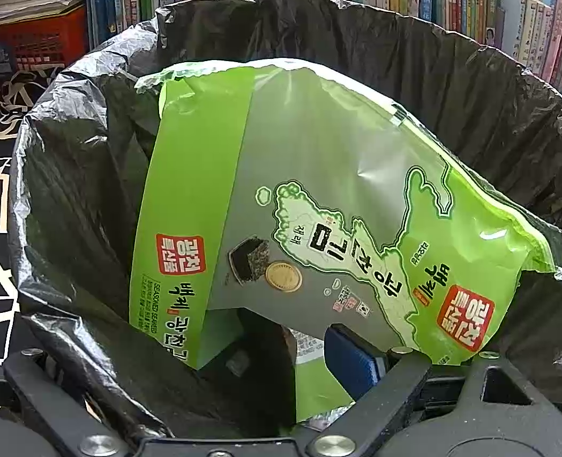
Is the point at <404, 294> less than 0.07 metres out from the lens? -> No.
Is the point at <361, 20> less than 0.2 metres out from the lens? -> No.
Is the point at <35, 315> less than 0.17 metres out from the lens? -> Yes.
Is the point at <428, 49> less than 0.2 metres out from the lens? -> No.
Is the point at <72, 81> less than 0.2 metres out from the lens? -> Yes.
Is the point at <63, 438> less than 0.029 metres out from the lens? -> No.
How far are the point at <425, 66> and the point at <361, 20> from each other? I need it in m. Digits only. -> 0.06
